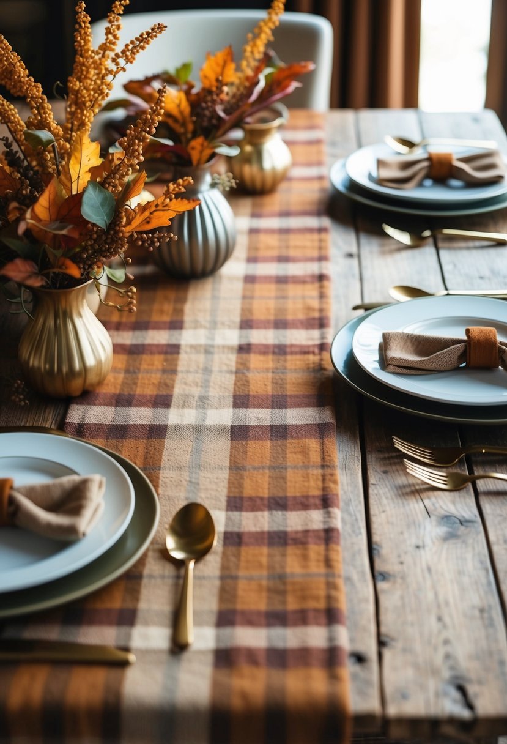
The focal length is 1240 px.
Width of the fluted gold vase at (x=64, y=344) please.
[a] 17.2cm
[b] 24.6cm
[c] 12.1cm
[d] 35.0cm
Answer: [c] 12.1cm
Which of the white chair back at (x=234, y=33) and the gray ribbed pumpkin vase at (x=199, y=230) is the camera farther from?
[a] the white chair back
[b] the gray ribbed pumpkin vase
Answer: [a] the white chair back
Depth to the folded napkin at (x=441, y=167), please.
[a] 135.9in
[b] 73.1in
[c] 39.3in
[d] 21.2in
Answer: [b] 73.1in
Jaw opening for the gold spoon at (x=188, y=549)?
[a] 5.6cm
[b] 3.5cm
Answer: [b] 3.5cm
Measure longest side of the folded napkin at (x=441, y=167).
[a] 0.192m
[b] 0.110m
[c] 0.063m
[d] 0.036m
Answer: [a] 0.192m
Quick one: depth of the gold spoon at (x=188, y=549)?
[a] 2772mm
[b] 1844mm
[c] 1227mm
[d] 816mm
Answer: [c] 1227mm
